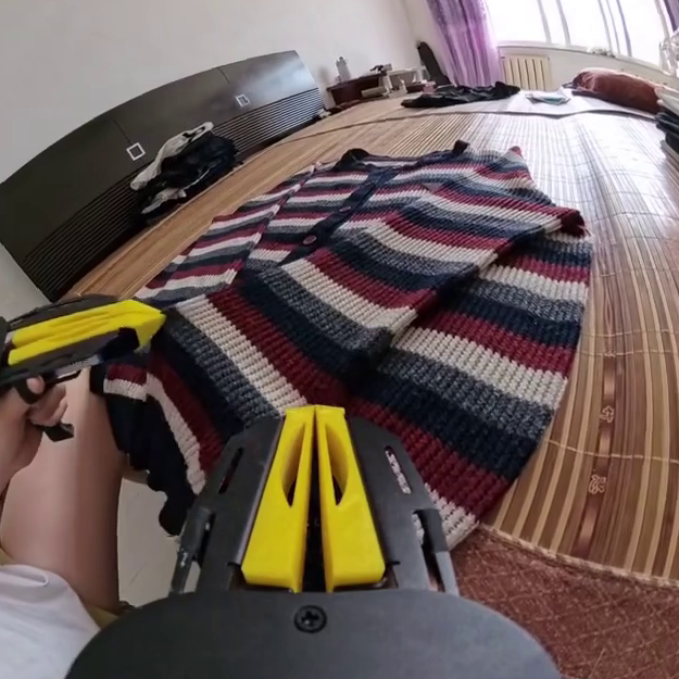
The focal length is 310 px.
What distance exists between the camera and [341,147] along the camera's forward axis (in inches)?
34.26

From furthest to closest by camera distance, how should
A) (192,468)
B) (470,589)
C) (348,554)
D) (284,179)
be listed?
(284,179)
(192,468)
(470,589)
(348,554)

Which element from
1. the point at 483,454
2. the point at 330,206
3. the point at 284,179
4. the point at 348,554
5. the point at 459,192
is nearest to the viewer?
the point at 348,554

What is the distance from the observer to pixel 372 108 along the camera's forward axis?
1.553 meters

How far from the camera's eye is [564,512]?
13.2 cm

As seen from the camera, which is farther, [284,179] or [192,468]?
[284,179]

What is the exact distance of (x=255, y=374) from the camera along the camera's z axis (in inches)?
9.82

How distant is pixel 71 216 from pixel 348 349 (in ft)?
5.671

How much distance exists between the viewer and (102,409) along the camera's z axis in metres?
0.356

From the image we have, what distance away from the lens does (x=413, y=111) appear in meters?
1.084

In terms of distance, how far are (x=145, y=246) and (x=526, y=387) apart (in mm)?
1084

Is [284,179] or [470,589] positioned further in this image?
[284,179]

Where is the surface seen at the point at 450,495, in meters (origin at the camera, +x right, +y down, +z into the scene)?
(0.064, 0.085, 0.150)

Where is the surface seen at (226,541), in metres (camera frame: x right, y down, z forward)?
(-0.025, 0.045, 0.056)

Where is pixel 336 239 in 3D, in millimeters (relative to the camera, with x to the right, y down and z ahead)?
(-3, -141, 423)

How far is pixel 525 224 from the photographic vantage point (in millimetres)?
297

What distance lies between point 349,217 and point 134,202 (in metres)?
1.519

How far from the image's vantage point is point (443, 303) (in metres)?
0.261

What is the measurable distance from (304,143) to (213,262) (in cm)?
91.6

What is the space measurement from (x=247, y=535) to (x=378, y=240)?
337 millimetres

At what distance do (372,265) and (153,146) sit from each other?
5.862ft

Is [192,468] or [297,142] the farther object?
[297,142]

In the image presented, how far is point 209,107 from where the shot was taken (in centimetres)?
152.2
